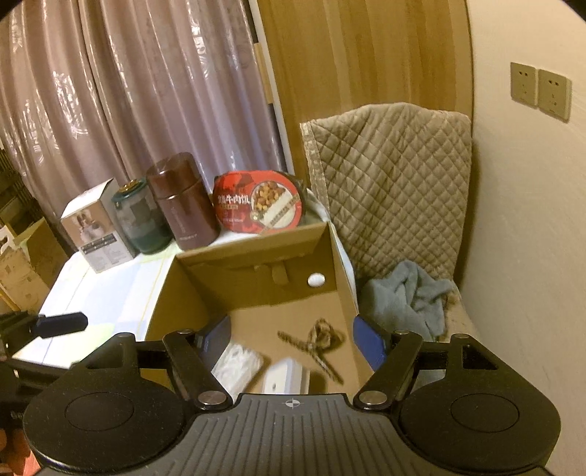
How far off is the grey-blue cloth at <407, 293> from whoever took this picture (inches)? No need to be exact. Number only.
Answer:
24
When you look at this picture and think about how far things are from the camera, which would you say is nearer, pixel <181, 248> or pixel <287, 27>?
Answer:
pixel <287, 27>
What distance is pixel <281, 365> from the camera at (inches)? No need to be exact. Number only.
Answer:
11
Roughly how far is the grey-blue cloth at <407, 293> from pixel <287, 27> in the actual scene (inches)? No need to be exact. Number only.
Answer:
25
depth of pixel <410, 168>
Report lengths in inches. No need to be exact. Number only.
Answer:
22
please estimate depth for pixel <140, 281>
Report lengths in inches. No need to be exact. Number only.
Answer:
21
